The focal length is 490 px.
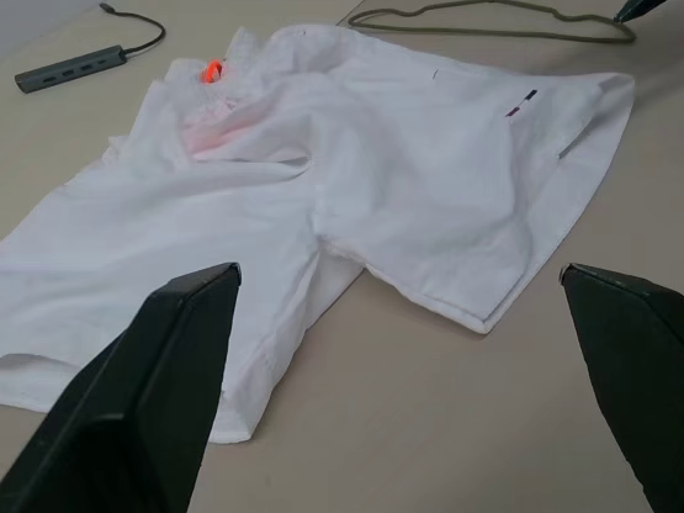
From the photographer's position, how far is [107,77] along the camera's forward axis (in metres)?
0.54

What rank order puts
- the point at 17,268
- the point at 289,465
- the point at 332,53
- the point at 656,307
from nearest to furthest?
the point at 656,307 → the point at 289,465 → the point at 17,268 → the point at 332,53

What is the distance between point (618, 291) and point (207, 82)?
0.43 metres

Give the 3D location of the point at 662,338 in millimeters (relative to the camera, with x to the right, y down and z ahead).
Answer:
(48, 12, 71)

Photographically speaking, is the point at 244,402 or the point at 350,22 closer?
the point at 244,402

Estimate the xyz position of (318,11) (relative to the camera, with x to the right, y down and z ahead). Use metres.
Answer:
(-0.028, -0.290, 0.574)

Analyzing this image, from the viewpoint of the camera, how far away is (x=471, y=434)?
0.725 ft

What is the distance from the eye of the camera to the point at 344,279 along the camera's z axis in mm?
279

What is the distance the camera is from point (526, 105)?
34.8 centimetres

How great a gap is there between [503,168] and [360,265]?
0.391 ft

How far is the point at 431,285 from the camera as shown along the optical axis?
0.27m

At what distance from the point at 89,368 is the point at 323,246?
8.78 inches

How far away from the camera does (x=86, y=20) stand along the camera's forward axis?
668 millimetres

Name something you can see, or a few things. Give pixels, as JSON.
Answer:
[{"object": "wire hanger", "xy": [491, 17]}]

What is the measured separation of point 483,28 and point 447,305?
0.35 m

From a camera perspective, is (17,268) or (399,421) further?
(17,268)

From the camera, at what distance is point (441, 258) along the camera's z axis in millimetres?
276

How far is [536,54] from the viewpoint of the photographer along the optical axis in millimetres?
438
